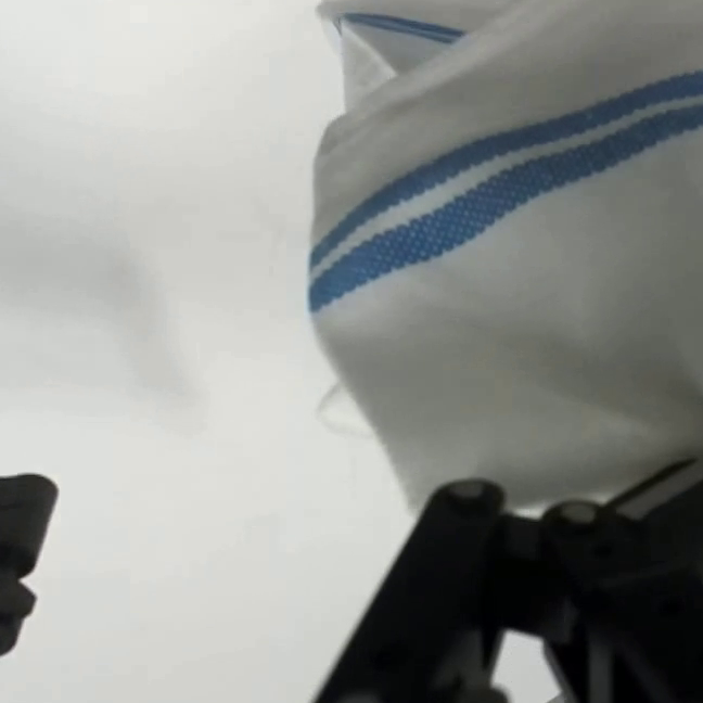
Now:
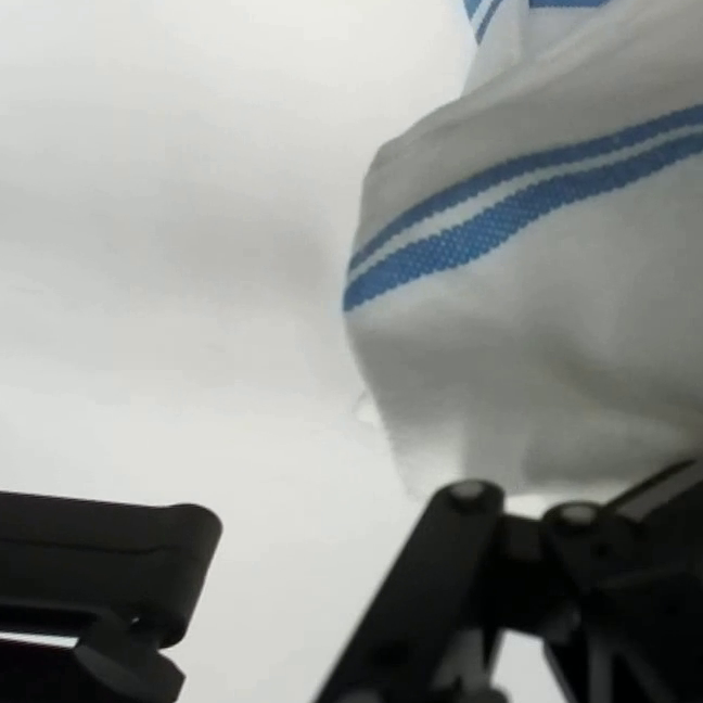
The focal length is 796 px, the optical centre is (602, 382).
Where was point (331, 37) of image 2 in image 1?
[149, 109]
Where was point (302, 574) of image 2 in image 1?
[125, 558]
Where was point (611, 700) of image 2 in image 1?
on the gripper
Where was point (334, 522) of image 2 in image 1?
[156, 509]
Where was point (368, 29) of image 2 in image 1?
[181, 105]
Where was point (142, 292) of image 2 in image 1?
out of view
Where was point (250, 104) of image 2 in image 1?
[77, 159]
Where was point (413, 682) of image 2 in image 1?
on the gripper
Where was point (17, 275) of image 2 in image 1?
out of view
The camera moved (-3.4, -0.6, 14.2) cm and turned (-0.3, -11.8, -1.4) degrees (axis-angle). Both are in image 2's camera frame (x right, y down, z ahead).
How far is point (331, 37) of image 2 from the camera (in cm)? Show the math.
Match in image 1: (149, 109)
Lens distortion: small
With the camera's turn undone = (149, 109) rotated by (0.3, 11.8, 1.4) degrees = (351, 120)
Disparity in y = 120 - 37 = 83 px
Pixels from centre = 120 - 382 = -262 px
Depth = (focal length * move down - pixels from centre * move ahead) / disparity = (796 * (-0.6) - (-262) * 14.2) / 83 = (-477.6 - (-3720.4)) / 83 = 3242.8 / 83 = 39.1 cm
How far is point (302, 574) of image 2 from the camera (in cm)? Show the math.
Match in image 1: (125, 558)
Lens distortion: small
With the camera's turn undone = (125, 558) rotated by (0.3, 11.8, 1.4) degrees = (323, 529)
Disparity in y = 529 - 574 = -45 px
Pixels from centre = 529 - 382 = 147 px
Depth = (focal length * move down - pixels from centre * move ahead) / disparity = (796 * (-0.6) - 147 * 14.2) / (-45) = (-477.6 - 2087.4) / (-45) = -2565 / (-45) = 57.0 cm
